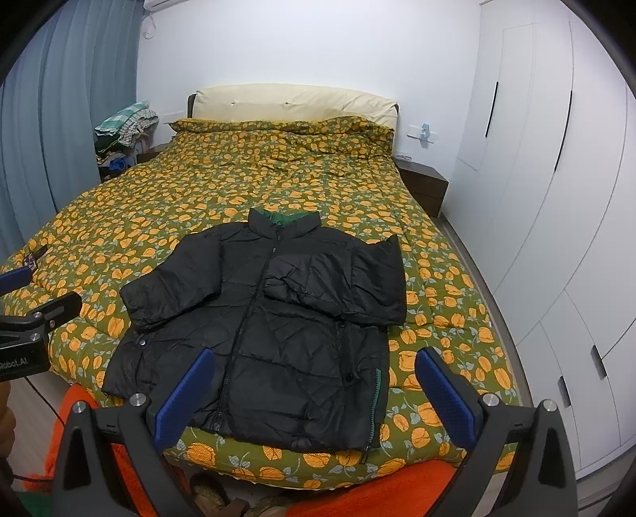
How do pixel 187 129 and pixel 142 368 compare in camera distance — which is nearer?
pixel 142 368

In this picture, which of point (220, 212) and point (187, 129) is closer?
point (220, 212)

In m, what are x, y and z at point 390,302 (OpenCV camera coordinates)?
(0.147, 0.054, 0.440)

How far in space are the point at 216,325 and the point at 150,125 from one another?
7.774ft

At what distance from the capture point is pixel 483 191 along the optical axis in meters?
1.331

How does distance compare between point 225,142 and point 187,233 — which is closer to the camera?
point 187,233

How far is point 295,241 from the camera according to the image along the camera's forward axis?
0.645 m

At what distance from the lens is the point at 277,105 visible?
144.7 centimetres

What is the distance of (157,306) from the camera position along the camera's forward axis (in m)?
0.403

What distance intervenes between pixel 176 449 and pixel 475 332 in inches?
24.62

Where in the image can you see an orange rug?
(378,497)

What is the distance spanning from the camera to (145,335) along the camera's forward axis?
0.376m

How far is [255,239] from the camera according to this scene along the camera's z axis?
0.644m

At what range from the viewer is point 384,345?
1.308 ft

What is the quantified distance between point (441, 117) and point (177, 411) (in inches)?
88.48

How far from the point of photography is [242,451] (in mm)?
266

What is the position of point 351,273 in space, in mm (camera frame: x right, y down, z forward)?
(77, 1, 476)

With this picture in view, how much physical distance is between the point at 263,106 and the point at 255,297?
160.3 cm
